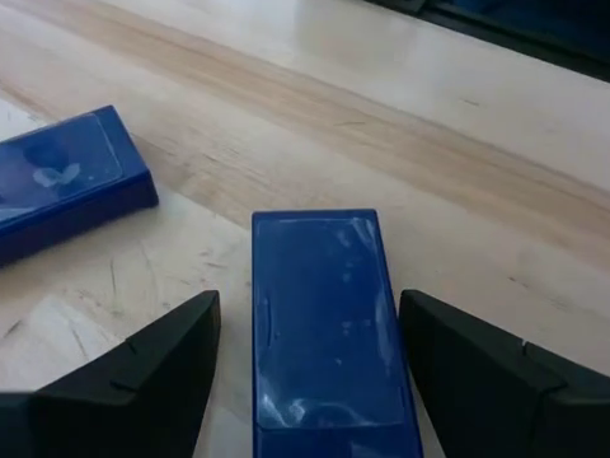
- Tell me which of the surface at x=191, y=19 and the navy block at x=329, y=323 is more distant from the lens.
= surface at x=191, y=19
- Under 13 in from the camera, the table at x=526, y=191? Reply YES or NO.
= YES
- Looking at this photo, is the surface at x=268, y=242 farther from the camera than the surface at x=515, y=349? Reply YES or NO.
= YES
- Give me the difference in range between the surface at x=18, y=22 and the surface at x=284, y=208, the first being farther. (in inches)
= 1.7
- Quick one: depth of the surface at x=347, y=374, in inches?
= 3.5
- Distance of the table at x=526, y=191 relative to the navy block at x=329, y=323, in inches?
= 3.6
